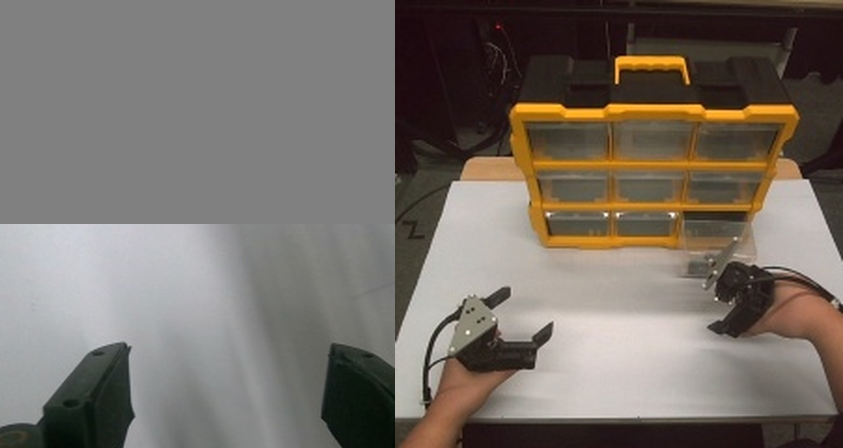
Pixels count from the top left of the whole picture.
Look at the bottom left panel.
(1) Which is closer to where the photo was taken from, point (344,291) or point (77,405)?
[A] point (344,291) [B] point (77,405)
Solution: B
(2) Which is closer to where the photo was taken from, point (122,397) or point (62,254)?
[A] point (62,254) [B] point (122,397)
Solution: B
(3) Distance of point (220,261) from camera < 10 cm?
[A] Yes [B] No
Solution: B
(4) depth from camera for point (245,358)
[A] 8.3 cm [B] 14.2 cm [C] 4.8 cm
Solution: B
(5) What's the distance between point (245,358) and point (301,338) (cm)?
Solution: 2.4 cm
